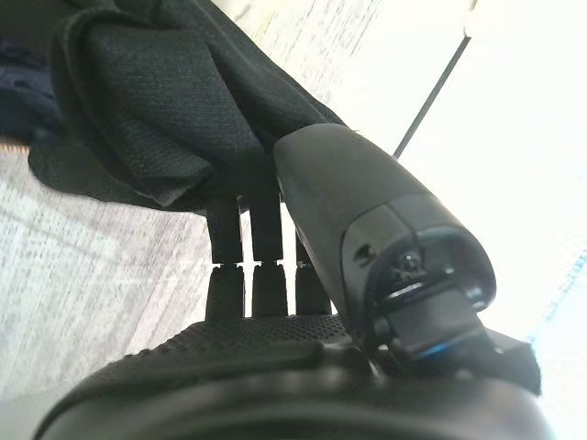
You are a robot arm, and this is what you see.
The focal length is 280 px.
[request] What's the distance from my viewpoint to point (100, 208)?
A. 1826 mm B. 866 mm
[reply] B
